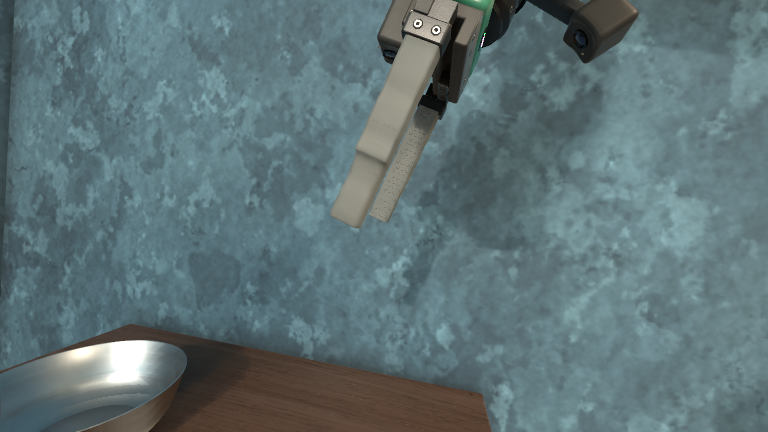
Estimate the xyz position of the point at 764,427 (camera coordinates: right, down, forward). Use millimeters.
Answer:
(529, 294, 398)

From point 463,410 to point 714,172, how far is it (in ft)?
1.617

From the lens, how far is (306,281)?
1.709 ft

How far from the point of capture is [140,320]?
59.0 centimetres

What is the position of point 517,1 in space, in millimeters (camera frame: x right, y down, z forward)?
(82, -131, 175)

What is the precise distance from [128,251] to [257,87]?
433mm

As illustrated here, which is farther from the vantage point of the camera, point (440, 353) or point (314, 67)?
point (314, 67)

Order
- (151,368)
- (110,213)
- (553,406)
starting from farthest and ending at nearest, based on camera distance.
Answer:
(110,213)
(553,406)
(151,368)

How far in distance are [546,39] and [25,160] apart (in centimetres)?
108.2

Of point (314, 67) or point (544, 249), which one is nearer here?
point (544, 249)

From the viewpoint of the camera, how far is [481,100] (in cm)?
46.1

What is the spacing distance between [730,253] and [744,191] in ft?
0.289

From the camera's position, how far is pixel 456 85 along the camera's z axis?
0.641 ft

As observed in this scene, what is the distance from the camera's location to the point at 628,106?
0.423 metres

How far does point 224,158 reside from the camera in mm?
548

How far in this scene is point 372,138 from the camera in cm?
14.4

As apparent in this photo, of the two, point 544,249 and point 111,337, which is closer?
point 544,249

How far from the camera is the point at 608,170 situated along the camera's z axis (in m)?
0.429

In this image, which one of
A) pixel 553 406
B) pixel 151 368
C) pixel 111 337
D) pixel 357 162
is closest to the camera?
pixel 357 162

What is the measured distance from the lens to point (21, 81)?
0.640m

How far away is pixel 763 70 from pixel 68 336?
1316 mm

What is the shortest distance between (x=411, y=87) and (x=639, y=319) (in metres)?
0.511

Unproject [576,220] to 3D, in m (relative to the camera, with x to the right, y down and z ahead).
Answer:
(0.294, 0.007, 0.438)
